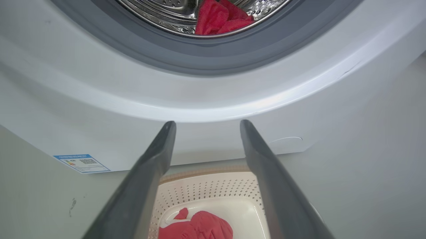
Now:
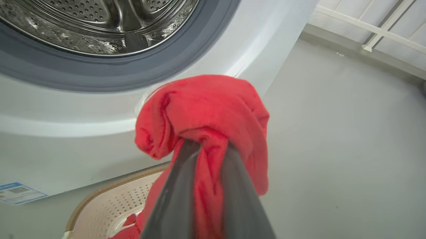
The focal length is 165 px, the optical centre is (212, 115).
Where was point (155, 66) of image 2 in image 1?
[248, 52]
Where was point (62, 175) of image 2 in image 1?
[127, 155]
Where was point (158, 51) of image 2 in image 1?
[250, 36]
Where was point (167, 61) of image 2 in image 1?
[264, 46]
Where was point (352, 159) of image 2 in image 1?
out of view
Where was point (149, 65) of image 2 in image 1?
[242, 50]
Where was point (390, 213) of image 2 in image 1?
out of view
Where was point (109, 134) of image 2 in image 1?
[181, 122]
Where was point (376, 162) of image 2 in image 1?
out of view
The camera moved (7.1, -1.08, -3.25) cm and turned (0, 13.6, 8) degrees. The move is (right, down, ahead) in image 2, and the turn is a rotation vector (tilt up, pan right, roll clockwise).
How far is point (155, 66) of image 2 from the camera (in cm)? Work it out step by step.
Match in image 1: (248, 52)
Lens distortion: small
Corrected for the turn = (248, 52) rotated by (0, -13.6, -8) degrees = (199, 51)
Shift in x = 199 - 155 = 44 px
Pixels from centre = 199 - 212 = -13 px
Depth = (focal length * move right - pixels from centre * move ahead) / shift = (165 * 7.1 - (-13) * (-3.25)) / 44 = (1171.5 - 42.25) / 44 = 1129.25 / 44 = 25.7 cm
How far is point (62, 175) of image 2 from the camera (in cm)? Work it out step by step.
Match in image 1: (127, 155)
Lens distortion: too large to triangulate
Depth: about 34.8 cm
